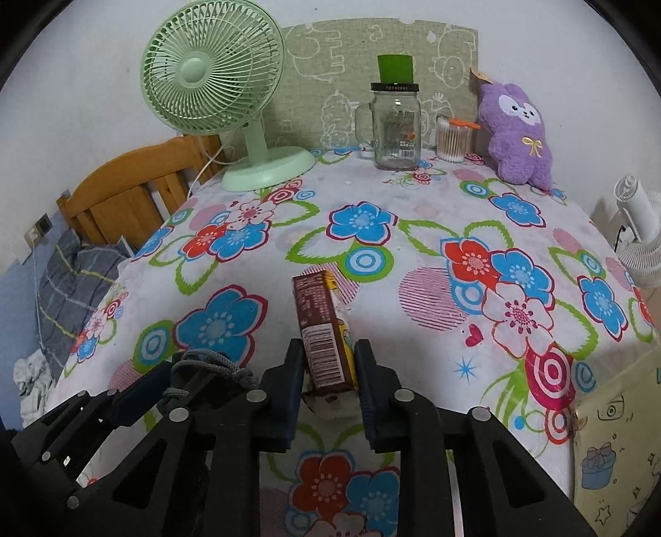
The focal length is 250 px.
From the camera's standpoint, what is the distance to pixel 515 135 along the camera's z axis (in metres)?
0.271

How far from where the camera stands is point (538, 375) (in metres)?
0.120

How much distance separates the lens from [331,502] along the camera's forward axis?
96 millimetres

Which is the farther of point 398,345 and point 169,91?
point 169,91

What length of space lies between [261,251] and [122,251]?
2.495ft

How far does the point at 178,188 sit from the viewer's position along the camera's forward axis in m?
0.542

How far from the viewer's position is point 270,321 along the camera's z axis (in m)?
0.185

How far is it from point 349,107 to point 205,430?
1.705ft

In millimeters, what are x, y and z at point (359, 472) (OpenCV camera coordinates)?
(16, 100, 107)

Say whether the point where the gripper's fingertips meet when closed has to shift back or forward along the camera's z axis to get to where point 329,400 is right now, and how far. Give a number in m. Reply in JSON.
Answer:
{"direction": "back", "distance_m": 0.027}

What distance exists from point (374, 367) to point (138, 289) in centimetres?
27.8

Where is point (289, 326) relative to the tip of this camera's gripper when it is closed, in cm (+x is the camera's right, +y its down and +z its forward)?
(-2.9, -0.5, 5.1)

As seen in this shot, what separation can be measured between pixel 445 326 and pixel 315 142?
0.455m

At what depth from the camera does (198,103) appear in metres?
0.231

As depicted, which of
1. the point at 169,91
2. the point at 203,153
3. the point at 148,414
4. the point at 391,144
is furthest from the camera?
the point at 203,153

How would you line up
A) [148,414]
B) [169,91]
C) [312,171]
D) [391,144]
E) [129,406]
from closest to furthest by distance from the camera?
[129,406], [148,414], [169,91], [391,144], [312,171]

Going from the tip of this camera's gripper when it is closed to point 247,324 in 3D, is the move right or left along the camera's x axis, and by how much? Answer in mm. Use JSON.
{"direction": "left", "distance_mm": 63}

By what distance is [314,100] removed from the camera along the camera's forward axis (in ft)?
1.320

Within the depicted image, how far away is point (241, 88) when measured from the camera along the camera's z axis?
0.755 feet

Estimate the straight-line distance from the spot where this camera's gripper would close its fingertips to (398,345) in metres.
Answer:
0.053

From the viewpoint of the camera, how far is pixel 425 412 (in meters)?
0.067

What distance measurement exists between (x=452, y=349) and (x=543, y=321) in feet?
0.294

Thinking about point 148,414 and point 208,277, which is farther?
point 208,277

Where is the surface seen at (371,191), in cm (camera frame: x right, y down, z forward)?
(5.5, -11.8, 31.0)

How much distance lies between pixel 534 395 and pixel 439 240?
164 millimetres

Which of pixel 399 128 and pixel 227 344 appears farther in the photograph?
pixel 399 128

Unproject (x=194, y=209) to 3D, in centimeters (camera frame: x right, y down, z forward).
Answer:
(-21.4, -11.9, 35.5)
